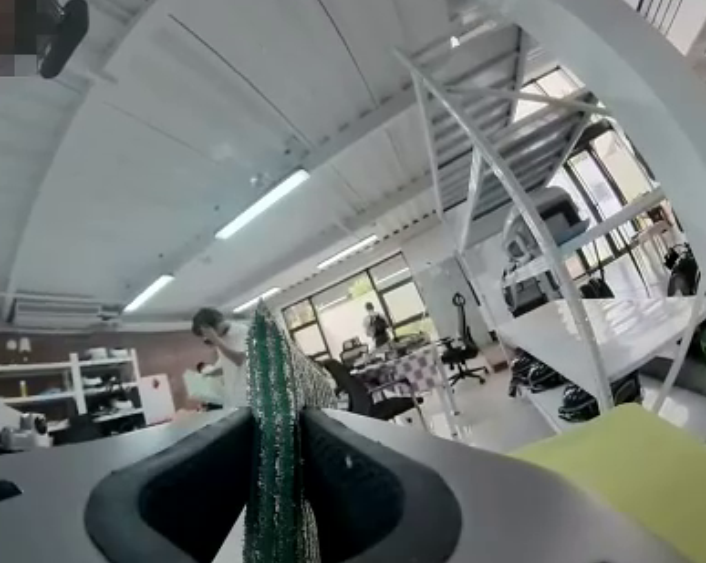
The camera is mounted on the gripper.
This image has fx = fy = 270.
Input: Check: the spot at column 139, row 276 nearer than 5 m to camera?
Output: Yes.
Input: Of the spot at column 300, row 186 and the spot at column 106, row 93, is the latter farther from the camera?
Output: No.
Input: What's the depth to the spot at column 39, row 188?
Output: It's about 1.12 m away.
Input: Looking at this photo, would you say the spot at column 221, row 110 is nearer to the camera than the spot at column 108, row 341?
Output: Yes.
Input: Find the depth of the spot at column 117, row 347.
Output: 3.36 m from the camera.
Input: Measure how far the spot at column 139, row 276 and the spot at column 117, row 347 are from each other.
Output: I get 1.42 m.
